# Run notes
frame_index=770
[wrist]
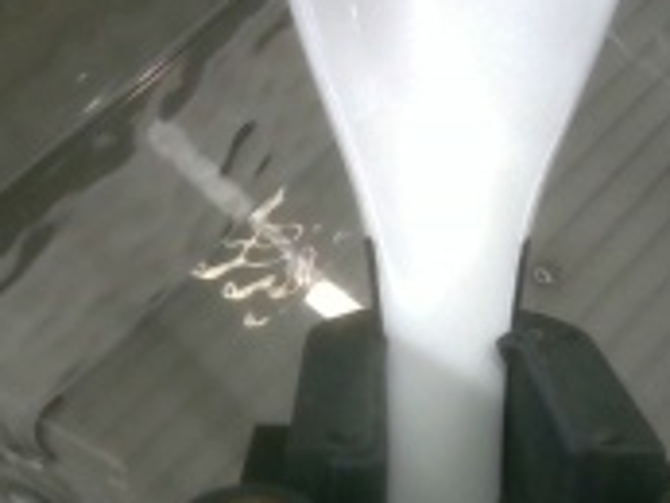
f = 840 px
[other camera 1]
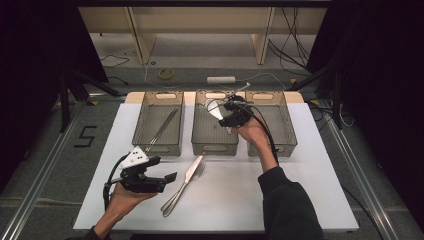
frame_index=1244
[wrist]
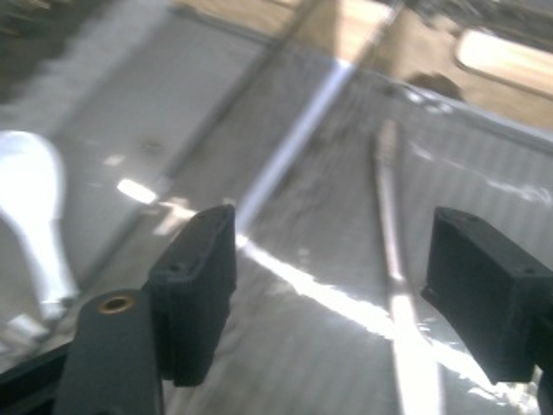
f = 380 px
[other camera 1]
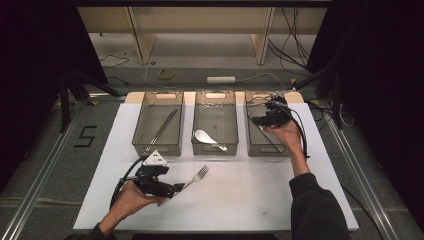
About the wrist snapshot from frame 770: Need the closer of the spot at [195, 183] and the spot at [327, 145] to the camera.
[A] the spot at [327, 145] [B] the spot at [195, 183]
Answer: [B]
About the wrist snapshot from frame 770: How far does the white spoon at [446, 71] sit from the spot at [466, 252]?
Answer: 19 mm.
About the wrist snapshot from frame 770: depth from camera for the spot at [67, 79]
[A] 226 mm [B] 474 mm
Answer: [A]
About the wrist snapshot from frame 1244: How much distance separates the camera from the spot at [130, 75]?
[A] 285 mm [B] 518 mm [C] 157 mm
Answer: [A]
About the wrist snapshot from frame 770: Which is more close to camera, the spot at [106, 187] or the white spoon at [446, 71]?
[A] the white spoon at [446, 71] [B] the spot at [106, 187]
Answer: [A]
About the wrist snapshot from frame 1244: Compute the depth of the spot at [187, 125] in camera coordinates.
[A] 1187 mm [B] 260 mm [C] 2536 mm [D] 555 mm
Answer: [B]
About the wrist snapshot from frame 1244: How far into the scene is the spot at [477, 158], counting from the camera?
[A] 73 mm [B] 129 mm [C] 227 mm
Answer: [C]
